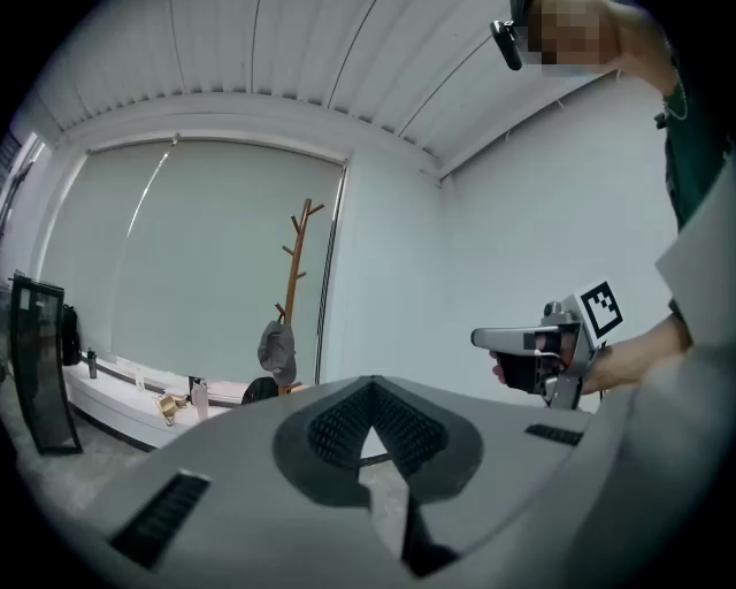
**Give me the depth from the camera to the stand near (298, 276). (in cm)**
It's 74.7 centimetres away.

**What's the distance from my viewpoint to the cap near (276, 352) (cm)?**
Approximately 57.7 centimetres.

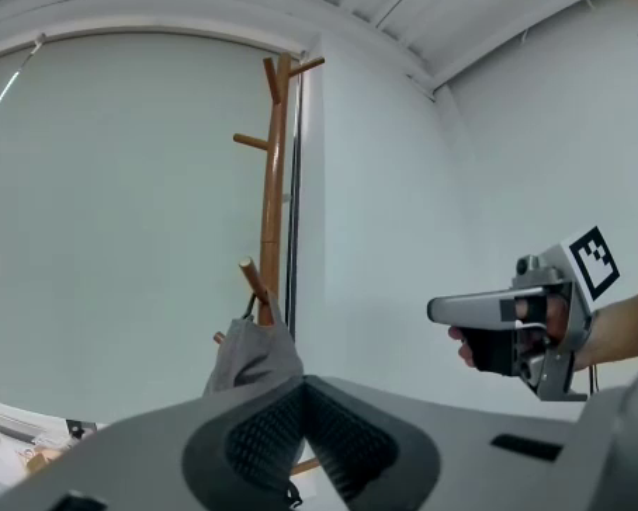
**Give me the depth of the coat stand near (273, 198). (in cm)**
It's 32.8 centimetres away.

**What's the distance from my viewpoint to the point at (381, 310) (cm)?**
Approximately 76.6 centimetres.

